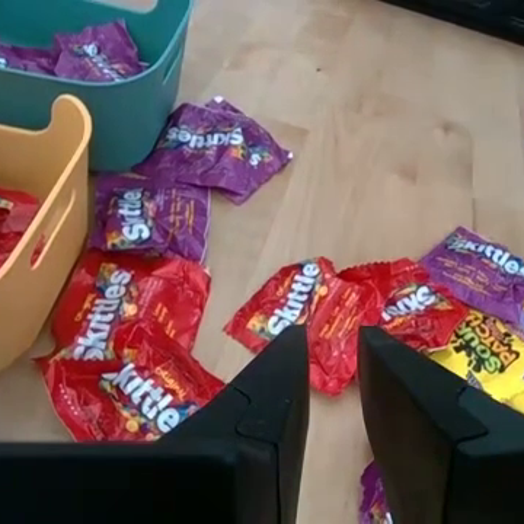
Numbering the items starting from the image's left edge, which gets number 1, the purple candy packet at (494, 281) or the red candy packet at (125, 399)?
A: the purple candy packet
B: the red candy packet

B

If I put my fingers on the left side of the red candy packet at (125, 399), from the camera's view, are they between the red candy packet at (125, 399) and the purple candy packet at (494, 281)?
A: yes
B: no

B

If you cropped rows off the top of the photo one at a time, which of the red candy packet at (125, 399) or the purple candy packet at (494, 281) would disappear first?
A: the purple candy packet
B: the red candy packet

A

